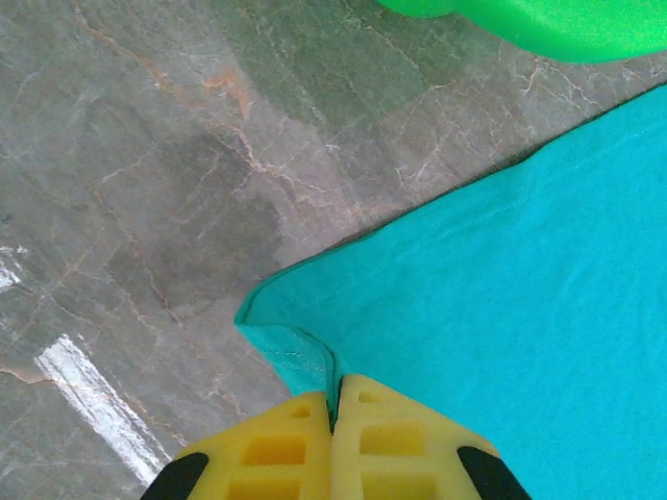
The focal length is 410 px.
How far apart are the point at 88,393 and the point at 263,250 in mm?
90

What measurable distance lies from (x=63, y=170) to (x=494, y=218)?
0.600 feet

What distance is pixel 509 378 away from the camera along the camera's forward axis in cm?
22.0

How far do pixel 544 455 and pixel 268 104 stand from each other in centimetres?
24.6

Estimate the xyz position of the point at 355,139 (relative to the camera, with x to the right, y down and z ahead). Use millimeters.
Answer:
(12, -47, 173)

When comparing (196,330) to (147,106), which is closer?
(147,106)

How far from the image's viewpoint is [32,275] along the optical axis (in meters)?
0.150

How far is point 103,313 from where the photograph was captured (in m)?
0.159

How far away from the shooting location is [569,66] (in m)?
0.194

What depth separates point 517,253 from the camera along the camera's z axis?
205 millimetres

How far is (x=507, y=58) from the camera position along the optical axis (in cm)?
18.4

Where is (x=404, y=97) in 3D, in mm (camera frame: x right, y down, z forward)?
(33, -66, 175)

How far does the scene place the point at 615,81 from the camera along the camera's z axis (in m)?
0.203

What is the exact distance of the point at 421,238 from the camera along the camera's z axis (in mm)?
189

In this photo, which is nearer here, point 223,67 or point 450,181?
point 223,67

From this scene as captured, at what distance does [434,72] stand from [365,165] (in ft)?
0.165

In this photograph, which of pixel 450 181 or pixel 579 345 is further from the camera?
pixel 579 345
